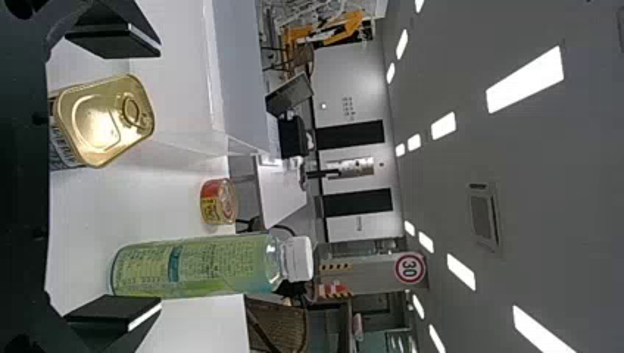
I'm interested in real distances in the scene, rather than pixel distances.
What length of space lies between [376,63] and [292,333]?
5.70 meters

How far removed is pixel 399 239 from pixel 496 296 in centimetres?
263.7

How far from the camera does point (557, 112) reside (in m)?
2.42

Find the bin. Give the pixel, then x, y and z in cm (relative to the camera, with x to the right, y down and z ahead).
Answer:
(243, 74), at (-13.8, -19.2, 60.6)

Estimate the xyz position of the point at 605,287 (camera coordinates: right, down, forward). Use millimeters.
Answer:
(1955, 761, 2146)

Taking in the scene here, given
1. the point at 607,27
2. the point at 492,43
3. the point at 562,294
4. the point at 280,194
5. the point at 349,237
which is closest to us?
the point at 280,194

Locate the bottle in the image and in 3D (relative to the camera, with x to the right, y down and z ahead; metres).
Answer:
[199, 266], at (-0.102, 0.080, 0.277)

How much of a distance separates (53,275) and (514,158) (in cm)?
349.3

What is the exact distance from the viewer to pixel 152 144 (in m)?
0.39

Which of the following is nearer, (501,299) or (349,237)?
(501,299)

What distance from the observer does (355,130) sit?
623.0 centimetres

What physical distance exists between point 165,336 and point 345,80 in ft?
20.57

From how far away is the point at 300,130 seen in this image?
1.61m

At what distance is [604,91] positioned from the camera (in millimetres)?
2004

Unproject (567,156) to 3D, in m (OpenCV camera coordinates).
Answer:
(1.866, -0.139, 2.353)

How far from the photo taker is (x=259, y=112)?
596 mm

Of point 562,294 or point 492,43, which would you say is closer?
point 562,294

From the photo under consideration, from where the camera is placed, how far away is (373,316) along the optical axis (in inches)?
242.88

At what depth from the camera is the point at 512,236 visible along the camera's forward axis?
10.457 ft
